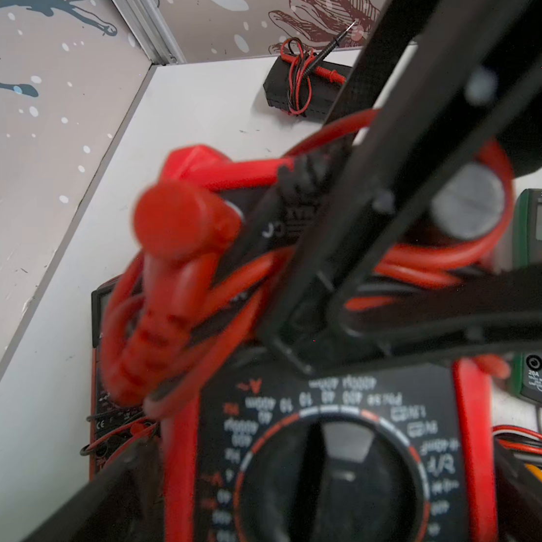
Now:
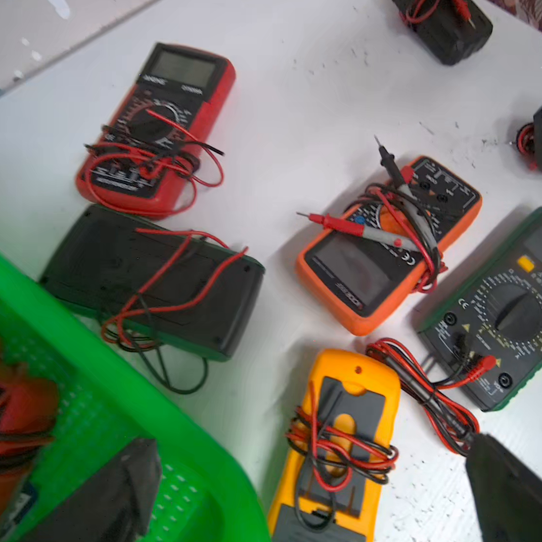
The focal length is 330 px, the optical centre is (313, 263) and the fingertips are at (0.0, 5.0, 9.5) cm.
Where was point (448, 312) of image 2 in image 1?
[528, 357]
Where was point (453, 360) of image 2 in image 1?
out of view
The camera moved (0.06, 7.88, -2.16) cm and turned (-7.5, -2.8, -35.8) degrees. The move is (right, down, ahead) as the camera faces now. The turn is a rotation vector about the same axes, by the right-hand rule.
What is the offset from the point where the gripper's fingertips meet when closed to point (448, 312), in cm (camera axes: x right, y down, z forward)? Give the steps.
Match in image 1: (528, 357)
Lens distortion: small
Corrected for the turn = (528, 357) rotated by (7.5, 2.8, 35.8) degrees = (457, 425)
Shift in y = 425 - 312 = 113 px
Pixels from centre = 425 - 263 = 162 px
Depth = (focal length * move down - pixels from centre * move ahead) / shift = (330 * 7.88 - 162 * (-2.16)) / 113 = (2600.4 - (-349.92)) / 113 = 2950.32 / 113 = 26.1 cm
Right of the camera ≈ 10.7 cm
Down from the camera ≈ 3.7 cm
From the fingertips = (right, down, depth) - fingertips = (10.7, 3.7, 26.1) - (0.0, 5.0, 9.5) = (10.7, -1.3, 16.6) cm
Between the fingers? no
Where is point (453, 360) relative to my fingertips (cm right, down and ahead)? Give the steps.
Match in image 1: out of view, so can't triangulate
Depth ≈ 25.1 cm
Right of the camera ≈ 10.7 cm
Down from the camera ≈ 6.9 cm
From the fingertips = (right, down, depth) - fingertips = (10.7, 6.9, 25.1) - (0.0, 5.0, 9.5) = (10.7, 1.9, 15.6) cm
Between the fingers? no
